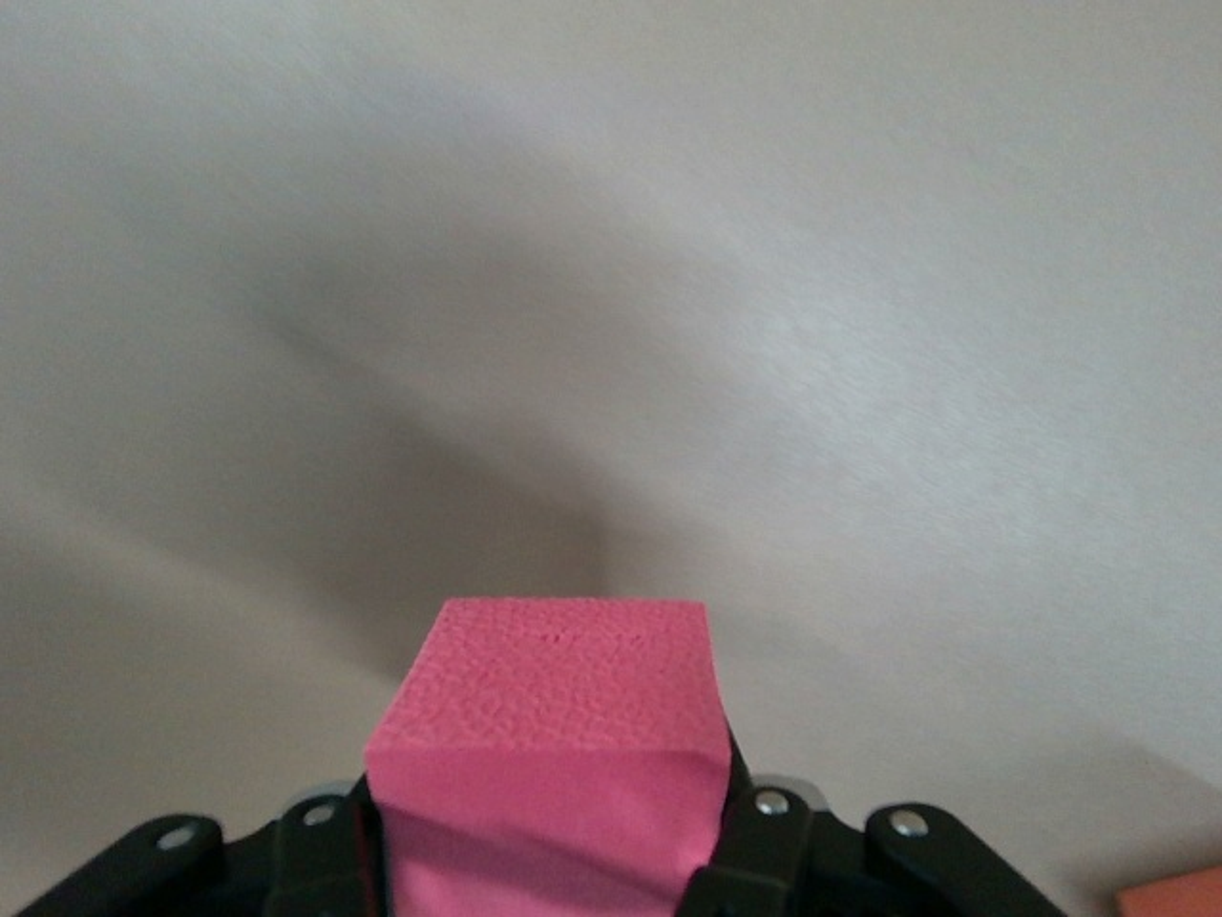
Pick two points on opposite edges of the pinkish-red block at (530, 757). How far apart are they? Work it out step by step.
Real size ≈ 5.4 cm
Edges: (365, 757), (728, 757)
Size in pixels = 728 - 365 = 363 px
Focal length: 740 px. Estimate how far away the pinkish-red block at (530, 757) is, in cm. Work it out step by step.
Distance = focal length · real size / size in pixels = 740 · 5.4 / 363 = 11.0 cm
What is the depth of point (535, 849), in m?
0.11
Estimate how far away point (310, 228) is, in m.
0.20
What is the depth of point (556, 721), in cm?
11.5
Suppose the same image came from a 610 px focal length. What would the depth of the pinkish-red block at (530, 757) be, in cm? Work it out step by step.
Distance = focal length · real size / size in pixels = 610 · 5.4 / 363 = 9.1 cm
